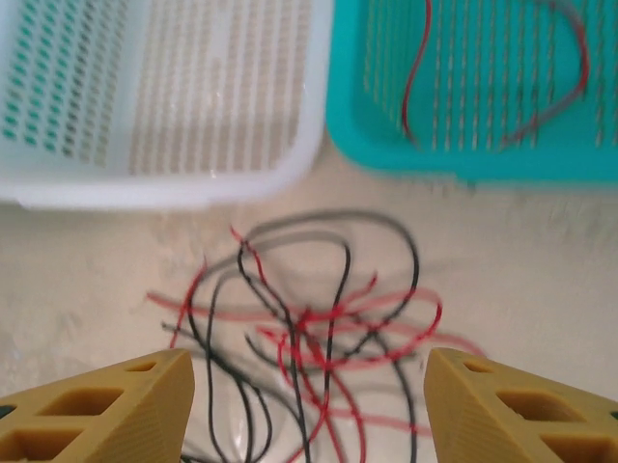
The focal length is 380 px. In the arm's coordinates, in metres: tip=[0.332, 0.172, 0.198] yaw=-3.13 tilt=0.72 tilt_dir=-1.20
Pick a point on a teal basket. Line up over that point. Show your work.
Teal basket: at (500, 60)
Going straight down, the gripper lands at: (389, 326)
Gap right in the image ≈ 0.086 m
Gap up in the image ≈ 0.181 m
Image right, in the arm's axes = (cos(yaw), sin(yaw)) = (cos(-3.13), sin(-3.13)) = (-1.000, -0.012)
Image up, in the arm's axes = (-sin(yaw), cos(yaw)) = (0.012, -1.000)
Move = gap right × image right + gap up × image up = 0.086 × (-1.000, -0.012) + 0.181 × (0.012, -1.000) = (-0.084, -0.182) m
Target = tip + move = (0.332, 0.172) + (-0.084, -0.182) = (0.248, -0.010) m
Distance to move = √((-0.084)² + (-0.182)²) = 0.200 m
Lined up to begin with (within 0.02 m)? 0.200 ≥ 0.02, so no
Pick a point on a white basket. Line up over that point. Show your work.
White basket: at (142, 103)
Going straight down, the gripper lands at: (389, 326)
Gap right in the image ≈ -0.218 m
Gap up in the image ≈ 0.201 m
Image right, in the arm's axes = (cos(yaw), sin(yaw)) = (cos(-3.13), sin(-3.13)) = (-1.000, -0.012)
Image up, in the arm's axes = (-sin(yaw), cos(yaw)) = (0.012, -1.000)
Move = gap right × image right + gap up × image up = -0.218 × (-1.000, -0.012) + 0.201 × (0.012, -1.000) = (0.220, -0.198) m
Target = tip + move = (0.332, 0.172) + (0.220, -0.198) = (0.552, -0.026) m
Distance to move = √(0.220² + (-0.198)²) = 0.296 m
Lined up to begin with (within 0.02 m)? 0.296 ≥ 0.02, so no
